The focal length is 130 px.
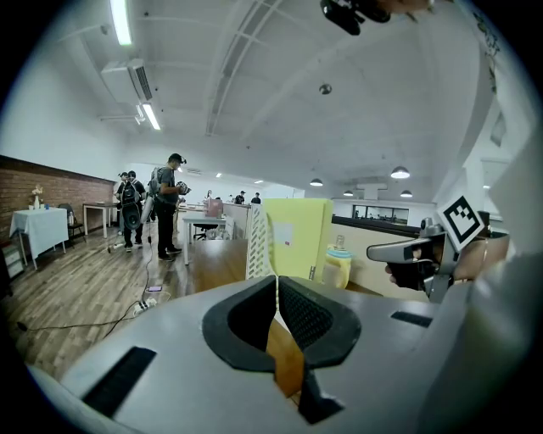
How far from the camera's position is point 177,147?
3.61 meters

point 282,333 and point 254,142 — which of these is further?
point 254,142

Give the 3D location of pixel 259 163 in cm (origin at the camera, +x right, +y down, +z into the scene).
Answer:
(-57.4, -216.7, 502.1)

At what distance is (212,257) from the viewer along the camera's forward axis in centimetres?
66.9

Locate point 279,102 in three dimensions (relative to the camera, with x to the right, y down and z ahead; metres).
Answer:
(0.156, -2.803, 2.539)

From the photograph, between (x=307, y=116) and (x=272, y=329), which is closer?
(x=272, y=329)

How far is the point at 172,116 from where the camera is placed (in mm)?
2576

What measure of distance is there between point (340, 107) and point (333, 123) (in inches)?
26.64

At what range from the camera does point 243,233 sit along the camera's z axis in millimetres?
1707

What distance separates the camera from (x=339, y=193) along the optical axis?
636.8cm

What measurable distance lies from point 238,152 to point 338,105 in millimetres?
3692

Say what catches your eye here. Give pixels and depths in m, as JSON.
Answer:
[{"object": "yellow folder", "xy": [304, 246], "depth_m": 0.281}, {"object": "pale label", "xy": [282, 234], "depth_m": 0.329}]

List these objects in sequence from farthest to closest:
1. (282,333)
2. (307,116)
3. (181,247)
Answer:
(307,116), (181,247), (282,333)

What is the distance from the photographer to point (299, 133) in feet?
12.69

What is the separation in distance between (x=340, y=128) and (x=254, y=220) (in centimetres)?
446.6

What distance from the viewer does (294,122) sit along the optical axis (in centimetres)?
334.0

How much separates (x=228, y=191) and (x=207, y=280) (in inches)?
213.75

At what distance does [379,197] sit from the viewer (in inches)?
215.53
